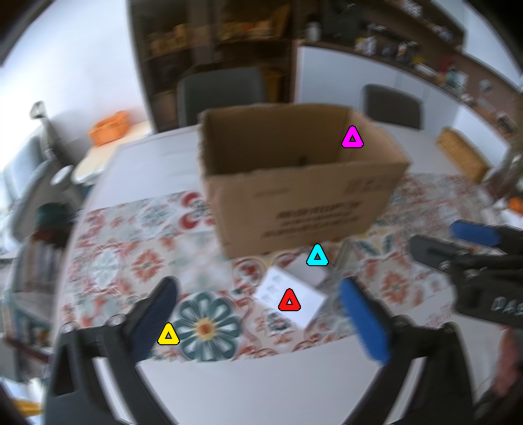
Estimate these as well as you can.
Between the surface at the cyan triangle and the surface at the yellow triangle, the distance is 23 centimeters.
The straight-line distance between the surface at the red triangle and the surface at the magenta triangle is 27 centimeters.
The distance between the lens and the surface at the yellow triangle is 21 centimeters.
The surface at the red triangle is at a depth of 22 centimeters.
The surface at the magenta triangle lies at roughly 28 centimeters from the camera.
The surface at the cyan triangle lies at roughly 28 centimeters from the camera.
